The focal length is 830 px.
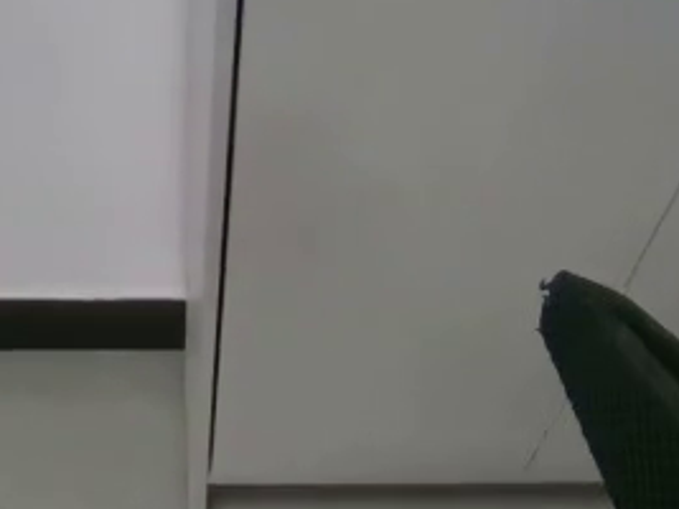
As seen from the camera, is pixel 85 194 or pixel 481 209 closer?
pixel 481 209

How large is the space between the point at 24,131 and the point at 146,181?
0.351ft

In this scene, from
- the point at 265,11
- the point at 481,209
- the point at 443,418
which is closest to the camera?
the point at 265,11

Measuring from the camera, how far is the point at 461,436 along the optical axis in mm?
572

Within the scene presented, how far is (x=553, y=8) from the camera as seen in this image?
0.384 metres

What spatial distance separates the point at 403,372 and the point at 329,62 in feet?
0.708

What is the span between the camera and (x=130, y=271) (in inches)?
28.85

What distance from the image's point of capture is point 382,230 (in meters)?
0.443

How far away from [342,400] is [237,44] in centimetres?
25.0

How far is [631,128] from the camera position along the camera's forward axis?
43.3 cm

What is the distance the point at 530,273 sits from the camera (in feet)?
1.584

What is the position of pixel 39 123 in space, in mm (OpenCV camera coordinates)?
(-235, -104, 625)

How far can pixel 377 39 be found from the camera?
37.3cm

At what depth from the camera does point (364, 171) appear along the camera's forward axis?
41.5 centimetres

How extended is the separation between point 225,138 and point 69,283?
1.314ft

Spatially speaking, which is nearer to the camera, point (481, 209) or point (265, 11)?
point (265, 11)

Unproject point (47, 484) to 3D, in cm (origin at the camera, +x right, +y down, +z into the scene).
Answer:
(-24.7, 19.4, 65.7)

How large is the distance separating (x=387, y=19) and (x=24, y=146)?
37.8 centimetres

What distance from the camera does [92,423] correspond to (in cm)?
70.7

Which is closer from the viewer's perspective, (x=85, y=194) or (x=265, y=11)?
(x=265, y=11)

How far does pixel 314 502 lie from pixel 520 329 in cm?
25.3

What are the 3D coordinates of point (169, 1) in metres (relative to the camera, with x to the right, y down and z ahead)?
(-0.122, -0.179, 0.589)

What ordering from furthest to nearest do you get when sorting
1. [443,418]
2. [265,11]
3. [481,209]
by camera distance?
1. [443,418]
2. [481,209]
3. [265,11]
